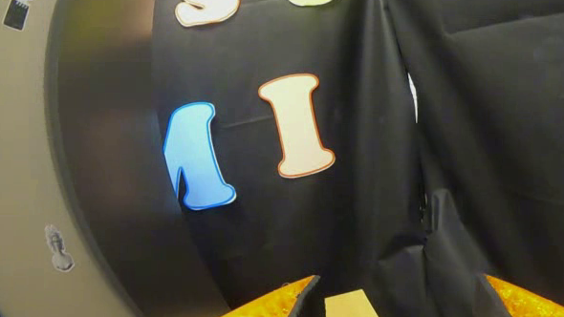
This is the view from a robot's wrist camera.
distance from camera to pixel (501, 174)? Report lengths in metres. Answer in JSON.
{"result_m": 0.508}
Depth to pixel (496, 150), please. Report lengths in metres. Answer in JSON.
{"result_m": 0.512}
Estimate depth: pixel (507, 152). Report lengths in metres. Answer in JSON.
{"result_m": 0.483}
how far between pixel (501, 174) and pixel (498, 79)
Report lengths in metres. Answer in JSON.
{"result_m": 0.229}
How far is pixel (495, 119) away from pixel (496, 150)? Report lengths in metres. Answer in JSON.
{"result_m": 0.076}
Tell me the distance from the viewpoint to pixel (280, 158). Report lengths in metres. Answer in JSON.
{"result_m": 0.844}
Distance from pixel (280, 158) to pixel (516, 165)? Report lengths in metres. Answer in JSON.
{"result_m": 0.591}
